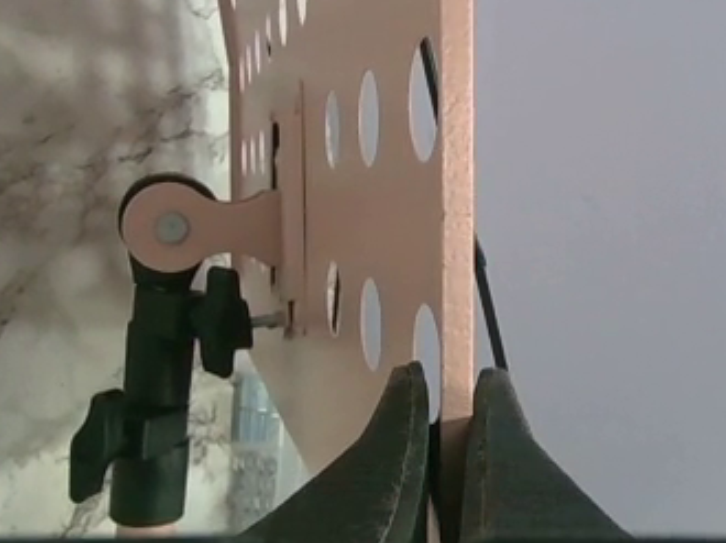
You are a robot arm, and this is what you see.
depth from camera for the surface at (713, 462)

67.2 cm

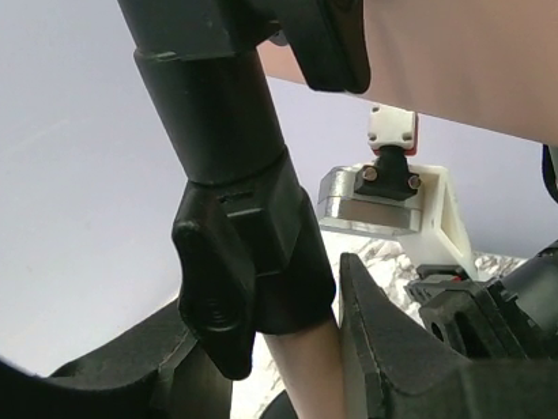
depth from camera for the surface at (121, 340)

8.9 cm

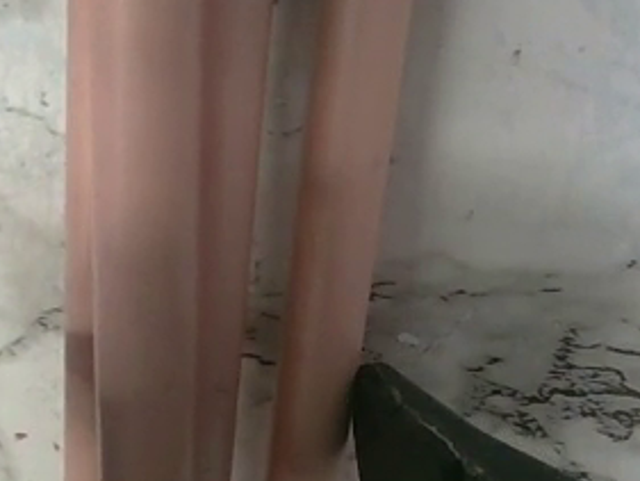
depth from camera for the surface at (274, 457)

14.9 cm

